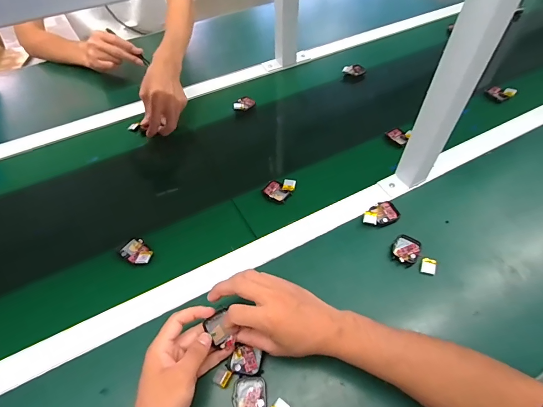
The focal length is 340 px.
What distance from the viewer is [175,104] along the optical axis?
0.636 meters

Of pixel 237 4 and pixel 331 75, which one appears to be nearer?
pixel 331 75

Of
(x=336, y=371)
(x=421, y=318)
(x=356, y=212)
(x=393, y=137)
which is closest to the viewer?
(x=336, y=371)

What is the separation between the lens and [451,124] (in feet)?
1.561

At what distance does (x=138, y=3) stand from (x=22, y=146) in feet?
1.605

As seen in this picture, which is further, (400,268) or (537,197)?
(537,197)

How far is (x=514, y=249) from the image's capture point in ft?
1.617

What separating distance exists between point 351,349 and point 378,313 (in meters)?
0.104

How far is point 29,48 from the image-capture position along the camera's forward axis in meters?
0.781

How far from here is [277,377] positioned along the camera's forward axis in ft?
1.333

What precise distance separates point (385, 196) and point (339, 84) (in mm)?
357

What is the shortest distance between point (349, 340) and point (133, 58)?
2.317 feet

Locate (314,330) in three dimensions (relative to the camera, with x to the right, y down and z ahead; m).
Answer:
(0.047, 0.137, 0.364)

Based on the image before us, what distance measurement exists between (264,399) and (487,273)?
357 millimetres

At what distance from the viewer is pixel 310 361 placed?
41.8cm

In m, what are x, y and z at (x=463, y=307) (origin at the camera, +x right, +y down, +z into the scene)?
(0.269, 0.145, 0.468)

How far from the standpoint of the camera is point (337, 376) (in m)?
0.408

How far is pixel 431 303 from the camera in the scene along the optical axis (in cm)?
46.7

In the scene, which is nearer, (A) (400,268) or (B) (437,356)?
(B) (437,356)

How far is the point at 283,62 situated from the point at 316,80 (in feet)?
0.308

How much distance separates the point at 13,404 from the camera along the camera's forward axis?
0.386 meters

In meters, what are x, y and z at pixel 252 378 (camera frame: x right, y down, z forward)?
(-0.023, 0.210, 0.405)

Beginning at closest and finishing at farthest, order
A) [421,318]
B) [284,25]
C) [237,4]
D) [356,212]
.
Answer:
[421,318]
[356,212]
[284,25]
[237,4]
